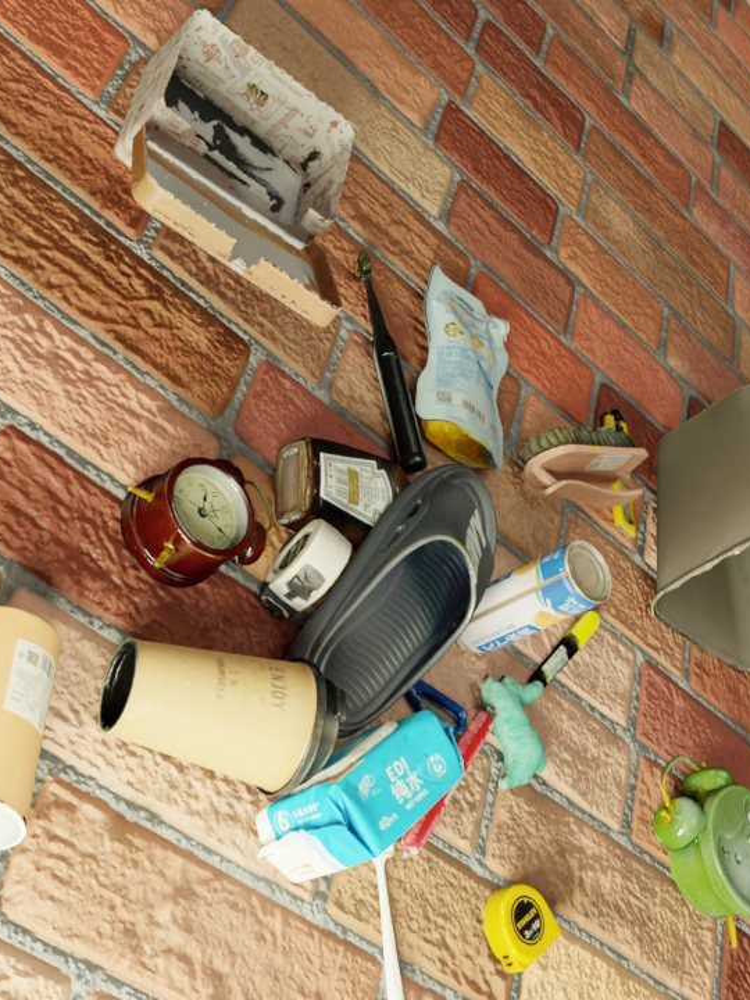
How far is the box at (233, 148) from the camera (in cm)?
101.0
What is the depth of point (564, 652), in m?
1.124
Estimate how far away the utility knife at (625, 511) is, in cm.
130.8
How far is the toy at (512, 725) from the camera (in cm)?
104.3
